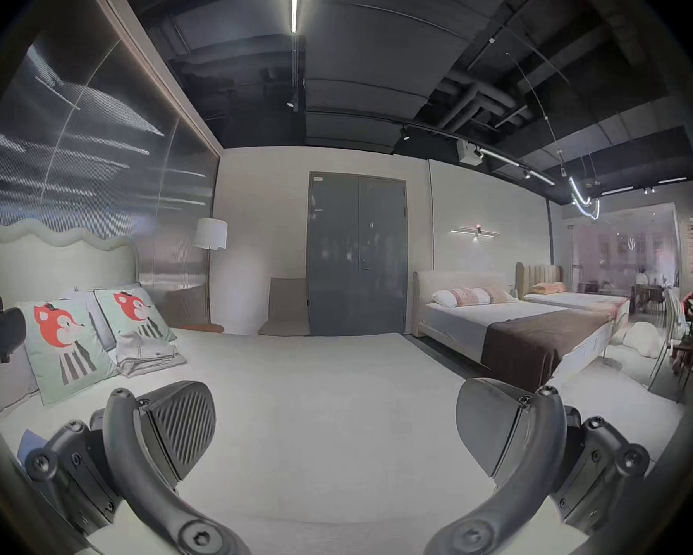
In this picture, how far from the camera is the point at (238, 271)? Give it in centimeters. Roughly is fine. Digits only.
270
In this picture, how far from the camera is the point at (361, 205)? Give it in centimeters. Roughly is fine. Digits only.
297
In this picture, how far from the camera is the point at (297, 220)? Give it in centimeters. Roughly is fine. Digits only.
283
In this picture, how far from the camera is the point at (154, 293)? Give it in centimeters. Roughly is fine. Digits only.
145
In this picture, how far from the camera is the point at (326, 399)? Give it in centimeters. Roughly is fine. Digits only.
65
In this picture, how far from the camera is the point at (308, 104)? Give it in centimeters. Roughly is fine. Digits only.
194
